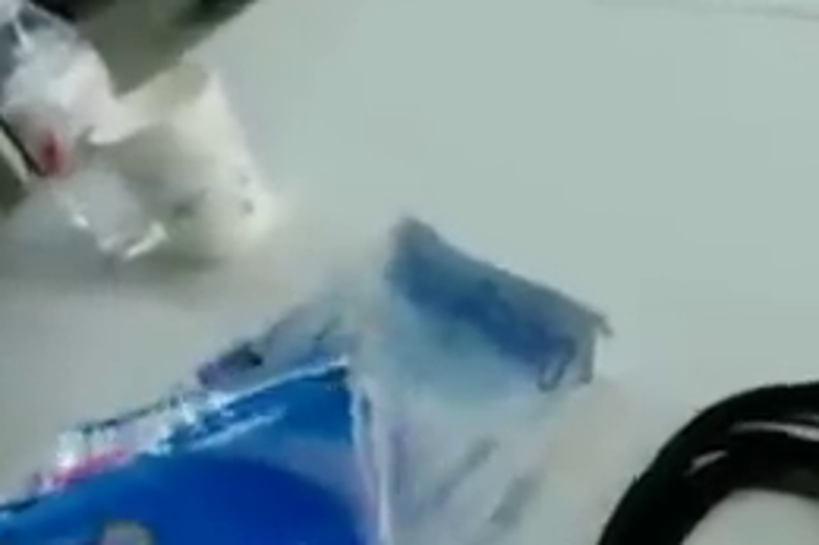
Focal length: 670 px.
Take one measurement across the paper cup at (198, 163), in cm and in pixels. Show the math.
Physical span ≈ 5.6 cm
Edge pixels: (137, 199), (244, 137)
Span in the image = √((244 − 137)² + (199 − 137)²) = 124 px
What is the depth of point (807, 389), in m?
0.147
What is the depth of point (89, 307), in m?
0.344
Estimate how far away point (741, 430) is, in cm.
15.6
